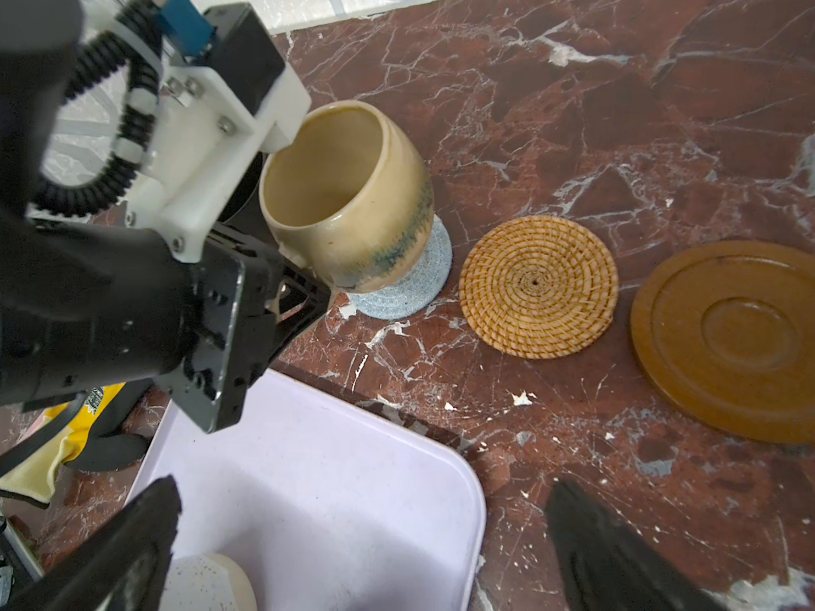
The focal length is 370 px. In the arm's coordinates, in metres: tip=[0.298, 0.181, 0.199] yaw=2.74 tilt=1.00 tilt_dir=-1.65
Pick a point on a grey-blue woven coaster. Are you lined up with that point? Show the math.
Grey-blue woven coaster: pixel (419, 283)
Spot straight below the gripper: (474, 485)
Gap right in the picture ≈ -0.026 m
Gap up in the picture ≈ 0.141 m
Picture right, in the arm's axes = (cos(yaw), sin(yaw)) = (cos(2.74), sin(2.74)) = (-0.920, 0.391)
Picture up, in the arm's axes = (-sin(yaw), cos(yaw)) = (-0.391, -0.920)
Move = gap right * picture right + gap up * picture up = -0.026 * (-0.920, 0.391) + 0.141 * (-0.391, -0.920) = (-0.031, -0.140) m
Goal = tip + move = (0.298, 0.181) + (-0.031, -0.140) = (0.267, 0.041) m
Distance to move = sqrt((-0.031)^2 + (-0.140)^2) = 0.143 m
Lined up (within 0.02 m)? 0.143 >= 0.02, so no
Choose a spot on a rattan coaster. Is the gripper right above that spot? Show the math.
Rattan coaster: pixel (537, 286)
Spot straight below the gripper: (474, 485)
Gap right in the picture ≈ 0.061 m
Gap up in the picture ≈ 0.122 m
Picture right, in the arm's axes = (cos(yaw), sin(yaw)) = (cos(2.74), sin(2.74)) = (-0.920, 0.391)
Picture up, in the arm's axes = (-sin(yaw), cos(yaw)) = (-0.391, -0.920)
Move = gap right * picture right + gap up * picture up = 0.061 * (-0.920, 0.391) + 0.122 * (-0.391, -0.920) = (-0.104, -0.088) m
Goal = tip + move = (0.298, 0.181) + (-0.104, -0.088) = (0.194, 0.093) m
Distance to move = sqrt((-0.104)^2 + (-0.088)^2) = 0.136 m
Lined up (within 0.02 m)? 0.136 >= 0.02, so no
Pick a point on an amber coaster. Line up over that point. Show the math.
Amber coaster: pixel (762, 340)
Spot straight below the gripper: (474, 485)
Gap right in the picture ≈ 0.167 m
Gap up in the picture ≈ 0.068 m
Picture right, in the arm's axes = (cos(yaw), sin(yaw)) = (cos(2.74), sin(2.74)) = (-0.920, 0.391)
Picture up, in the arm's axes = (-sin(yaw), cos(yaw)) = (-0.391, -0.920)
Move = gap right * picture right + gap up * picture up = 0.167 * (-0.920, 0.391) + 0.068 * (-0.391, -0.920) = (-0.180, 0.003) m
Goal = tip + move = (0.298, 0.181) + (-0.180, 0.003) = (0.118, 0.184) m
Distance to move = sqrt((-0.180)^2 + 0.003^2) = 0.180 m
Lined up before moving (within 0.02 m)? 0.180 >= 0.02, so no
